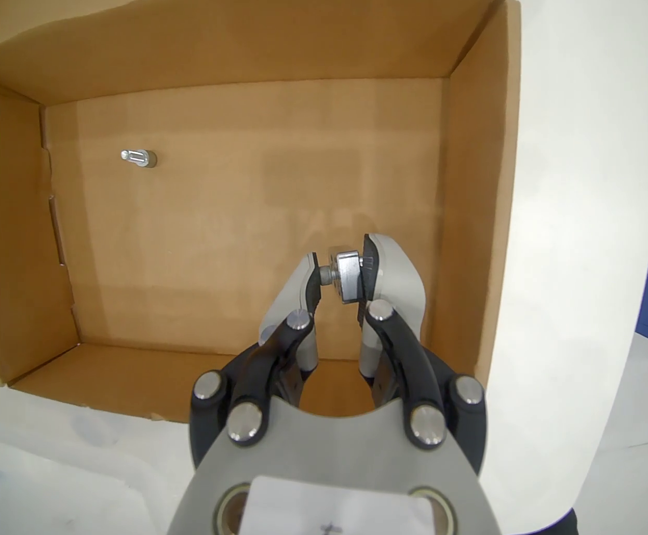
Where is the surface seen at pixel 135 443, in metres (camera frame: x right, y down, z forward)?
(-0.191, 0.180, 0.249)

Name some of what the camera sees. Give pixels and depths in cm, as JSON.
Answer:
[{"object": "small grey metal bolt", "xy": [346, 275], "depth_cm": 11.8}]

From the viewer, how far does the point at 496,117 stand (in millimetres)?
100

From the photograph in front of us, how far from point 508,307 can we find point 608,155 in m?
0.126

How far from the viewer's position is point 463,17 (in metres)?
0.099

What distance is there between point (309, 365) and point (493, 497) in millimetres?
282

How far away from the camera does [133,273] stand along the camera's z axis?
195mm

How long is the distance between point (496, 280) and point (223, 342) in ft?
0.621

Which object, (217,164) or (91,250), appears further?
(91,250)

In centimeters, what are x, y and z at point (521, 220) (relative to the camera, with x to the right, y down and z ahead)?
(13.9, -3.3, 16.3)

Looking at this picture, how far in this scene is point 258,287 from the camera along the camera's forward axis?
0.616ft

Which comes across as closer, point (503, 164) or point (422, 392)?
point (422, 392)

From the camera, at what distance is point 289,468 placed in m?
0.054

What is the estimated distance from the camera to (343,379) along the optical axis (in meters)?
0.176

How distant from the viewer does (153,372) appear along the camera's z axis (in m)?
0.183

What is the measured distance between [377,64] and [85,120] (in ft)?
0.701

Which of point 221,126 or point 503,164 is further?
point 221,126

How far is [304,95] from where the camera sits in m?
0.154
